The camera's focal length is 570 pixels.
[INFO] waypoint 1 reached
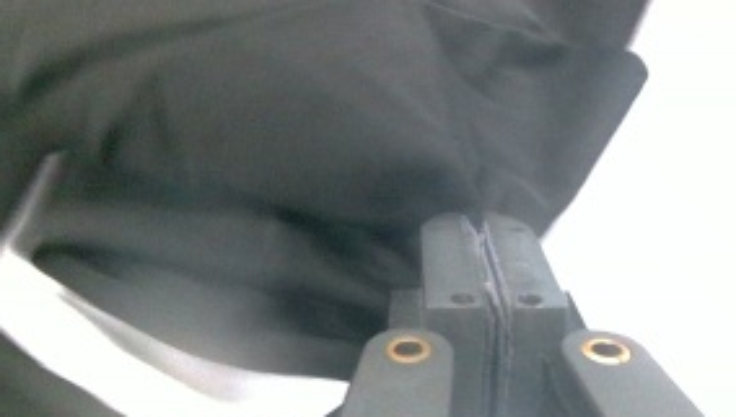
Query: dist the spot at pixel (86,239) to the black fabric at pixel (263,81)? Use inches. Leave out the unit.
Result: 2.2
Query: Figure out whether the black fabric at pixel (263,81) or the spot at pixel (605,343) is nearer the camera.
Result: spot at pixel (605,343)
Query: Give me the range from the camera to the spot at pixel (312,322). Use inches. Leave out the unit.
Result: 4.8
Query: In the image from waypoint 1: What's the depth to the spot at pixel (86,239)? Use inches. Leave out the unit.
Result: 5.4
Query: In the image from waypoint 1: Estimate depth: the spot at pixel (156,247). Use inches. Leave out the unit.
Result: 5.1
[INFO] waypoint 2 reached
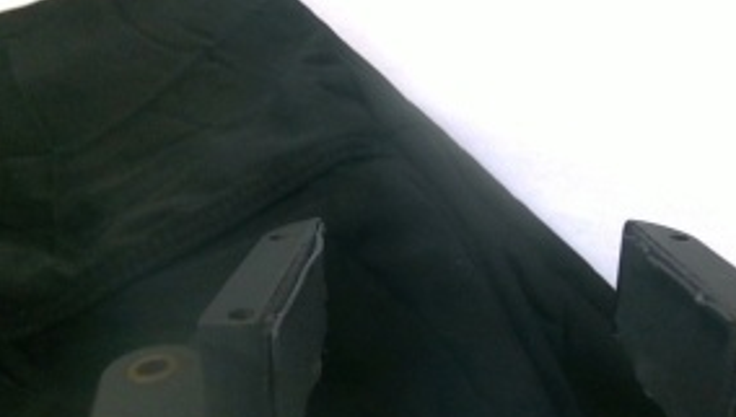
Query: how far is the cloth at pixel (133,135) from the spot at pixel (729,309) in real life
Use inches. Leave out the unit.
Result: 7.5
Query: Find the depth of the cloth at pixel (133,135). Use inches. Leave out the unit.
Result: 8.0
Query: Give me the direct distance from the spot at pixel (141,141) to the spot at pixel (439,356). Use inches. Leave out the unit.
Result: 5.1
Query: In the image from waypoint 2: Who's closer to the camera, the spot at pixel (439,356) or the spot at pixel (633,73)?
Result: spot at pixel (439,356)
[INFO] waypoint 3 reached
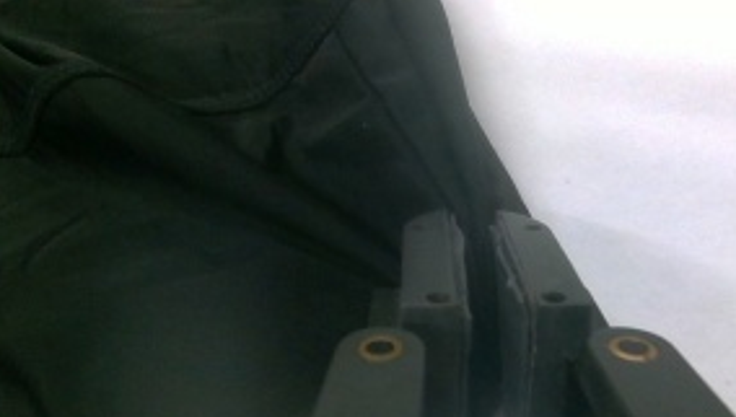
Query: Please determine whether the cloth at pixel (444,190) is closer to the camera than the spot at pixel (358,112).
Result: Yes.
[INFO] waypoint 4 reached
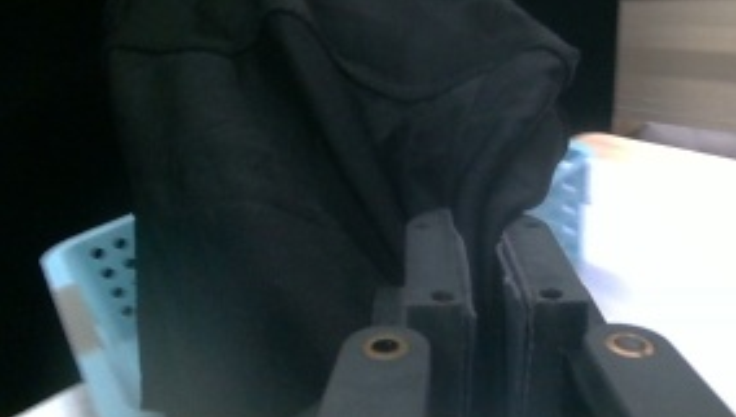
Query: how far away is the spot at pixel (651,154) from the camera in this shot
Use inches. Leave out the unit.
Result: 20.4
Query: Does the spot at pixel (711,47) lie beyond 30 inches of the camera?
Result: Yes.
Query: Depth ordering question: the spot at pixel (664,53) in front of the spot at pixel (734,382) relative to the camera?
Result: No.
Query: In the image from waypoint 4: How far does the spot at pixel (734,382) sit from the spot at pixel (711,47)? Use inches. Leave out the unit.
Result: 52.4
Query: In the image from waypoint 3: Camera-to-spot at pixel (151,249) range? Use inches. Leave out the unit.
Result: 6.0
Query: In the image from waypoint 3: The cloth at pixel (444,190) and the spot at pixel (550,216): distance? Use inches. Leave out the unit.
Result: 1.1
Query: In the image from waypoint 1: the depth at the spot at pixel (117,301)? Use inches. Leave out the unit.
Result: 5.0
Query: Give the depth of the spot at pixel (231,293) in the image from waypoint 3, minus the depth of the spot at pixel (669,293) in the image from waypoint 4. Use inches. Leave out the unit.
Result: -7.5
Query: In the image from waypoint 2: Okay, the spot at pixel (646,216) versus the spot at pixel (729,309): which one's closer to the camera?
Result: spot at pixel (729,309)
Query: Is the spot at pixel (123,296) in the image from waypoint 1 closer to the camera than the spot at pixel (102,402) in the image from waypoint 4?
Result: Yes.
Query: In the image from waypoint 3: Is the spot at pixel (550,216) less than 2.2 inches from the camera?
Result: No.
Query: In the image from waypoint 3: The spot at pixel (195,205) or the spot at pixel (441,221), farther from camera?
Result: spot at pixel (195,205)
